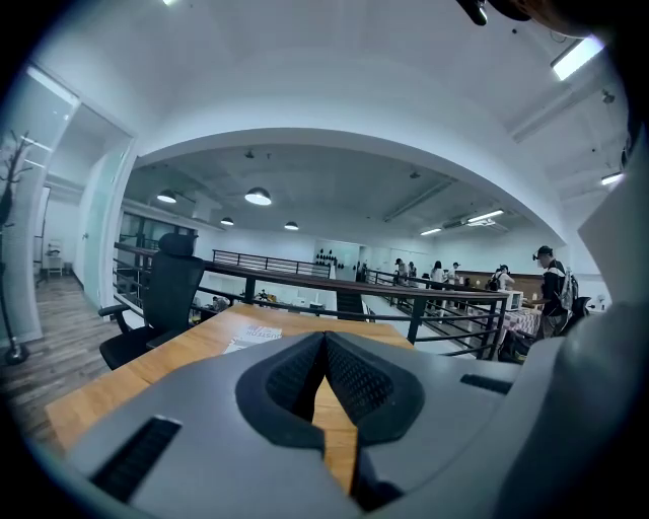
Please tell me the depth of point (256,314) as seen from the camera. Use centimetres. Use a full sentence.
Point (256,314) sits 81.3 cm from the camera.
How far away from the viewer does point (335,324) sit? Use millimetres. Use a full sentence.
Along the camera's viewing axis, point (335,324) is 853 mm out.
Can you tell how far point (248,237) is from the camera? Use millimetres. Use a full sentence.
Measured from the camera, point (248,237) is 7097 mm away.
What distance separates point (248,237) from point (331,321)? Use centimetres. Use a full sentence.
Going straight from point (248,237) to point (331,321) covers 744.2 cm.
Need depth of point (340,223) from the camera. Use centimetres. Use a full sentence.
Measured from the camera, point (340,223) is 666.9 cm away.
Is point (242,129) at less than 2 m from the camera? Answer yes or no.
yes
